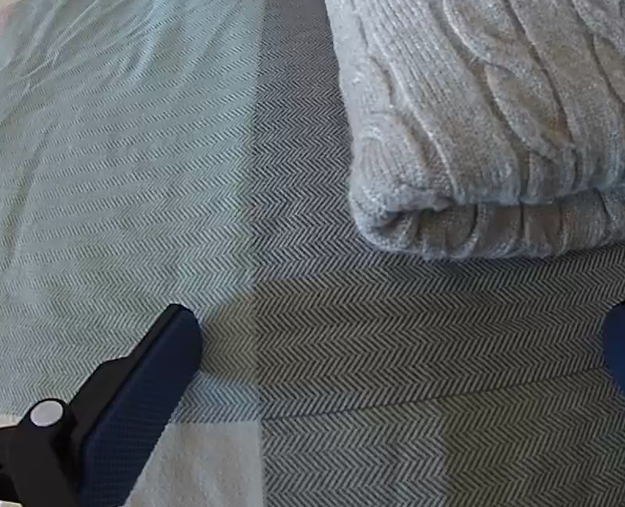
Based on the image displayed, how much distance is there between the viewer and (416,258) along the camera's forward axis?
120 millimetres

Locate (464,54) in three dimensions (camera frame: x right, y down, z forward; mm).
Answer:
(29, -38, 84)

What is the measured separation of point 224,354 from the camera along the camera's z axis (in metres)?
0.115

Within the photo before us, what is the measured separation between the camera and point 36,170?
0.156 meters

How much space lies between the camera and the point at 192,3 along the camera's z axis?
18.7 centimetres

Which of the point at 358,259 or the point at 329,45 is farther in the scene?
the point at 329,45

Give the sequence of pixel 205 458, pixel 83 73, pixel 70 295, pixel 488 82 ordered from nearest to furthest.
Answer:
pixel 488 82 < pixel 205 458 < pixel 70 295 < pixel 83 73

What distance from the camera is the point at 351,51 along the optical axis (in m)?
0.104

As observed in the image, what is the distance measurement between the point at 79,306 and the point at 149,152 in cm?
5.4

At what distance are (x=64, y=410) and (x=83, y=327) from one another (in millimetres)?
51

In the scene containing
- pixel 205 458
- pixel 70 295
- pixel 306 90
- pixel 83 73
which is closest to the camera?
pixel 205 458

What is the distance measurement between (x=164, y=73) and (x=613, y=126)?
0.151 metres

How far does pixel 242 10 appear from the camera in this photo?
0.178m

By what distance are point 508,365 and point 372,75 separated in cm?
7.2

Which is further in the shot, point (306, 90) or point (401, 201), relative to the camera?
point (306, 90)

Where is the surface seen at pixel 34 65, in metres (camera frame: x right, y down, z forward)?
(-0.139, -0.082, 0.194)

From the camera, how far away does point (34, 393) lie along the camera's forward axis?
116 mm

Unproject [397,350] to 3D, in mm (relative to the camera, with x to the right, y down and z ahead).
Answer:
(19, 23, 109)

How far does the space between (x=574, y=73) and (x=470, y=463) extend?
0.279 feet

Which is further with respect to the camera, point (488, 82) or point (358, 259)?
point (358, 259)

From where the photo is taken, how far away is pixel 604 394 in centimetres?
9.4

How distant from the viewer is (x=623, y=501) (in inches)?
3.21

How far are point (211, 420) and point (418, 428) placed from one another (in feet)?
0.154
